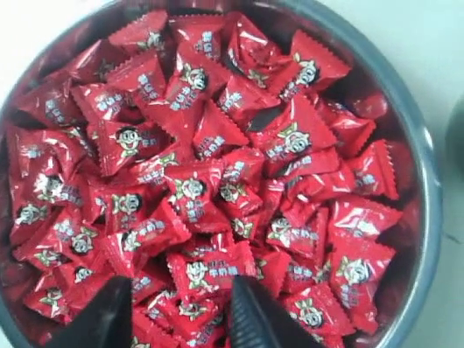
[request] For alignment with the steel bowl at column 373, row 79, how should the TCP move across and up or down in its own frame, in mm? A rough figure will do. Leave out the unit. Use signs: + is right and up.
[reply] [+83, +52]
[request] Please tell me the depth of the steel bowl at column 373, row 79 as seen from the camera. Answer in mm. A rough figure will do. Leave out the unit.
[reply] 188
